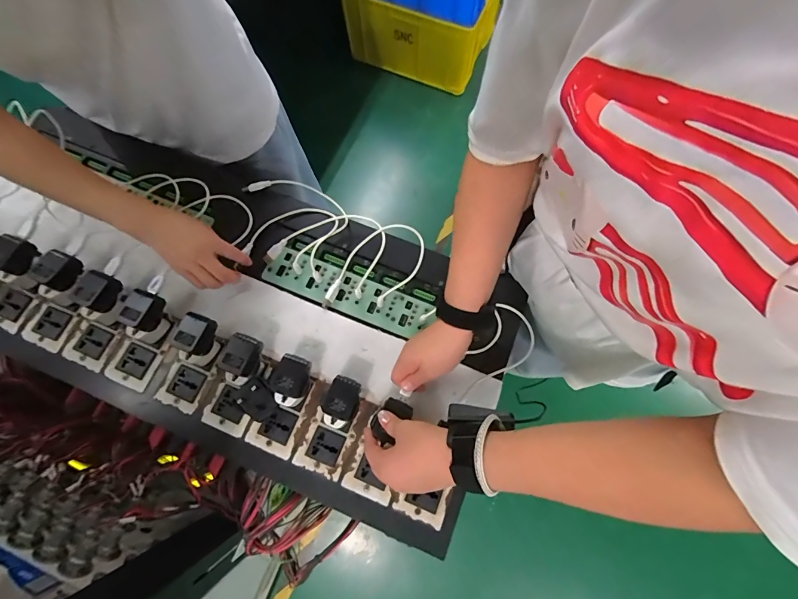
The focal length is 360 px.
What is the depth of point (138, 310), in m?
0.470
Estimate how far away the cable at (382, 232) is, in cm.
52.0
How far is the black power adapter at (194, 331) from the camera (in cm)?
47.0
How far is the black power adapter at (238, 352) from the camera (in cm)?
46.1
